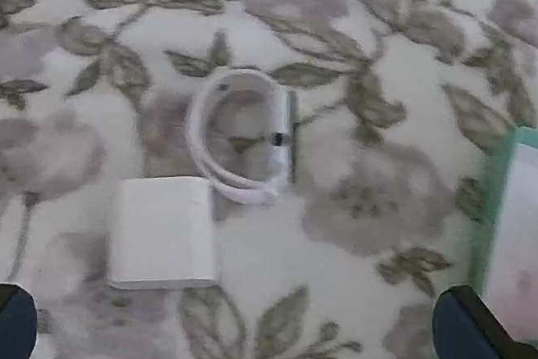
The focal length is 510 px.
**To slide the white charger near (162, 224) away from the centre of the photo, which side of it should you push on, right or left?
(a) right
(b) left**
(a)

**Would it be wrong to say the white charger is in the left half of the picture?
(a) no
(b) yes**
(a)

